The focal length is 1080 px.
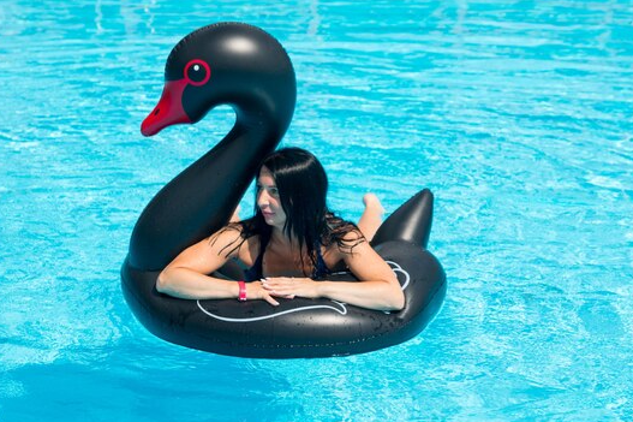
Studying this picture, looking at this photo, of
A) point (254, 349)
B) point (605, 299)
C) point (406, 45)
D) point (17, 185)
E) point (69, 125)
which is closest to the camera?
point (254, 349)

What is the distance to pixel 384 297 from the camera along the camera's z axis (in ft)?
14.1

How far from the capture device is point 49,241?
6015 mm

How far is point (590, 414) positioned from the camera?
4.33 m

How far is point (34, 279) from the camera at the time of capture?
556cm

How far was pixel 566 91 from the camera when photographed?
886 centimetres

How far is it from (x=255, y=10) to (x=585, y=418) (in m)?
8.54

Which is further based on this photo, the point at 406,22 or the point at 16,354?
the point at 406,22

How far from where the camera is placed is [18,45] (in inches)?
416

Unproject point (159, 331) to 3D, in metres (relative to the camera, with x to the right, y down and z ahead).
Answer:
(-0.65, 0.49, 4.43)

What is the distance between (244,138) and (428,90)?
4.76 meters

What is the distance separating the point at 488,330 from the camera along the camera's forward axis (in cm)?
504

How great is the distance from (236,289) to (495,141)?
12.6 ft

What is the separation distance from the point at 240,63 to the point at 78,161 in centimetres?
332

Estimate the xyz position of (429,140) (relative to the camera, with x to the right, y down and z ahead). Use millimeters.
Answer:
(813, -510, 7743)

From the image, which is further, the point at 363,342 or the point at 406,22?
the point at 406,22

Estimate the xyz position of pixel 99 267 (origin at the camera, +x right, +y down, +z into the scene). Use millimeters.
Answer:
(-1153, 299, 5720)

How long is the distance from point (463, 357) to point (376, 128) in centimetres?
343

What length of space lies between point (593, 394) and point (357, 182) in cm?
277

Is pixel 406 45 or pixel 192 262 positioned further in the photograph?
pixel 406 45

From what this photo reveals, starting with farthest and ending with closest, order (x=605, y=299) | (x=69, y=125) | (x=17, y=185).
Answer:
(x=69, y=125)
(x=17, y=185)
(x=605, y=299)

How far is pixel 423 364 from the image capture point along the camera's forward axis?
15.6 feet

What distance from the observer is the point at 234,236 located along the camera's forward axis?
4476 millimetres
